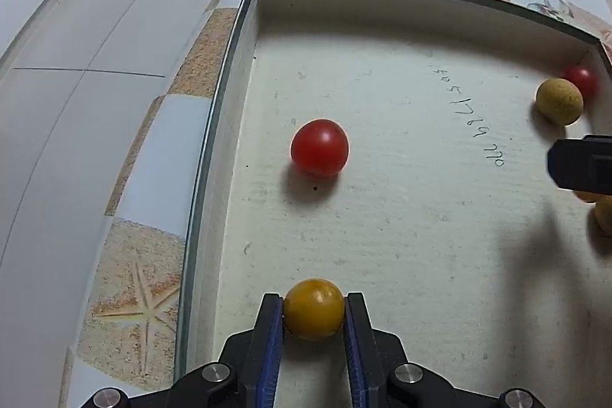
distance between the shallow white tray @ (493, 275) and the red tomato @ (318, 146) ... 9.1 centimeters
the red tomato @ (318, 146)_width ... 2.2 centimeters
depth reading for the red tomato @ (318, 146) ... 13.4 centimeters
